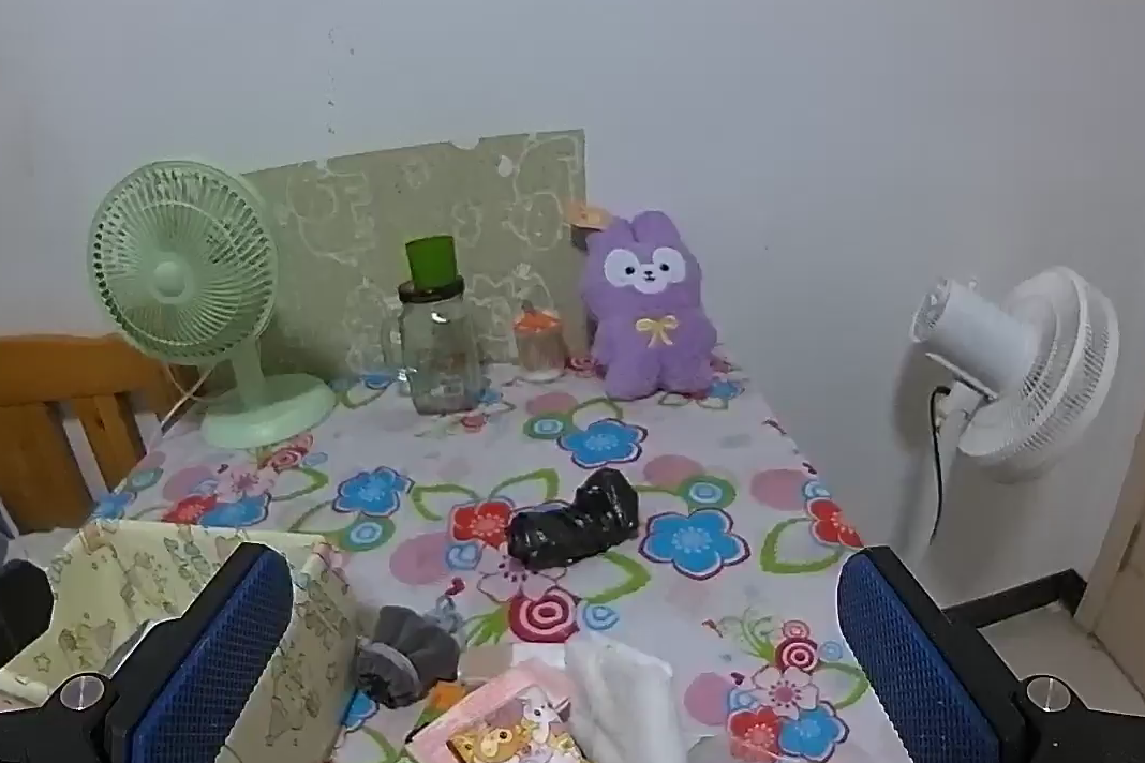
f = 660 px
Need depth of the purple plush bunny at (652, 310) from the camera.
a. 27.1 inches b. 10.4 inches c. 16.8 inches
a.
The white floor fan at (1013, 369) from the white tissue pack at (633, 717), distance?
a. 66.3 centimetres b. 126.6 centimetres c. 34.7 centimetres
a.
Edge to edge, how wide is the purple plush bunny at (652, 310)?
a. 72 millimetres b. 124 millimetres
b.
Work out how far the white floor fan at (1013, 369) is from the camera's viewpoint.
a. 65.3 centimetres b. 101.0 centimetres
a.
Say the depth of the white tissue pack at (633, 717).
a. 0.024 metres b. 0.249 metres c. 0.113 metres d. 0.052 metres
b.
